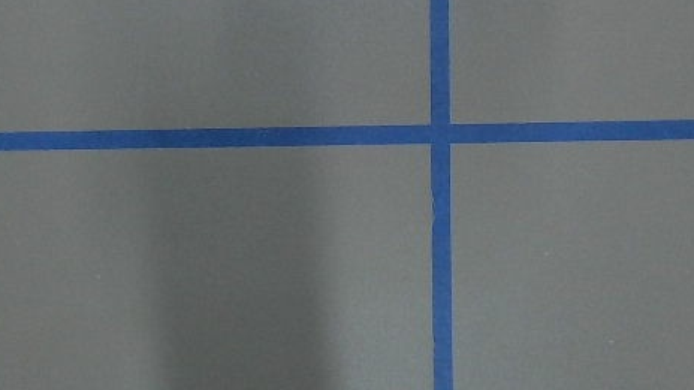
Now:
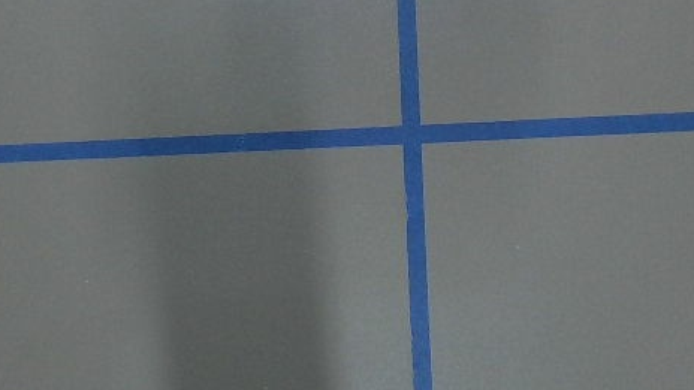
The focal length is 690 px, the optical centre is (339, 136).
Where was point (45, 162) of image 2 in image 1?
[54, 150]
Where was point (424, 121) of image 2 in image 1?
[454, 121]
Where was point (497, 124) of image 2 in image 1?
[529, 126]
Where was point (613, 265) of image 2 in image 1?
[644, 275]
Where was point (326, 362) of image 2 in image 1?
[344, 366]
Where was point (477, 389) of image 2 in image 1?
out of view
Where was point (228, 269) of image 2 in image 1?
[244, 268]
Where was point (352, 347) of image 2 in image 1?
[371, 352]
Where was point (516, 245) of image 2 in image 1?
[545, 252]
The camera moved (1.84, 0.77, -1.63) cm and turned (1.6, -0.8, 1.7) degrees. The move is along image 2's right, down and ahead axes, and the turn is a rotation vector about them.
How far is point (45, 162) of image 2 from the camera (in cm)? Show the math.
In image 1: (54, 150)
Lens distortion: small
With the camera's turn undone = (54, 150) rotated by (-1.6, 0.8, -1.7) degrees = (66, 177)
Disparity in x = 66 - 45 = 21 px
Pixels from centre = 66 - 339 = -273 px
Depth = (focal length * move right - pixels from centre * move ahead) / disparity = (690 * 1.84 - (-273) * (-1.63)) / 21 = (1269.6 - 444.99) / 21 = 824.61 / 21 = 39.3 cm
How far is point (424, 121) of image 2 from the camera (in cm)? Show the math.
In image 1: (454, 121)
Lens distortion: small
With the camera's turn undone = (454, 121) rotated by (-1.6, 0.8, -1.7) degrees = (464, 137)
Disparity in x = 464 - 424 = 40 px
Pixels from centre = 464 - 339 = 125 px
Depth = (focal length * move right - pixels from centre * move ahead) / disparity = (690 * 1.84 - 125 * (-1.63)) / 40 = (1269.6 - (-203.75)) / 40 = 1473.35 / 40 = 36.8 cm
